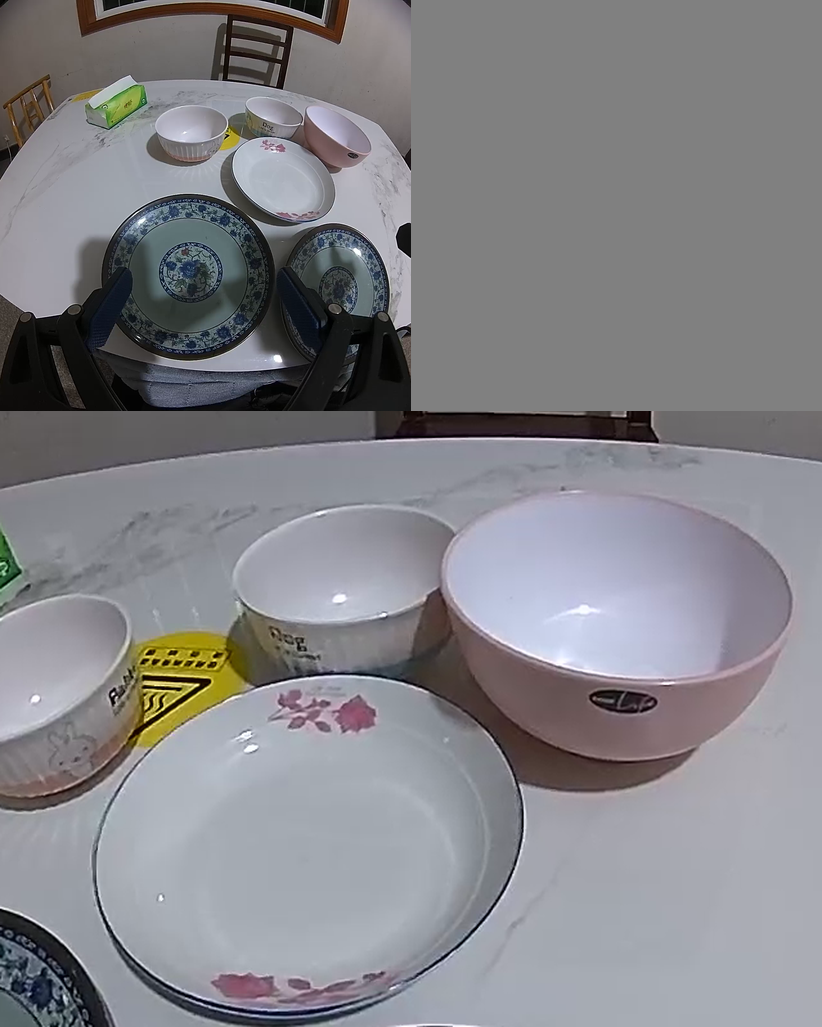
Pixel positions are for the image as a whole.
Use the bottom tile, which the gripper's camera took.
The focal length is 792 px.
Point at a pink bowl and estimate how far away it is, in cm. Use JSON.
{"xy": [616, 620], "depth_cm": 37.5}
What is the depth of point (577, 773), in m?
0.34
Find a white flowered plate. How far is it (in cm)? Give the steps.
Pixel: (308, 846)
Edge pixels: (124, 956), (493, 740)
Span in pixels = sqrt((493 - 124)^2 + (956 - 740)^2) = 428 px
Actual span: about 17.0 cm
Distance = focal length * actual span / span in pixels = 792 * 17.0 / 428 = 31.5 cm
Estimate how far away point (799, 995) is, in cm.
25.9
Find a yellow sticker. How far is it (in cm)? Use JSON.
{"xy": [185, 692], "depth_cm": 42.0}
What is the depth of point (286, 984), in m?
0.29
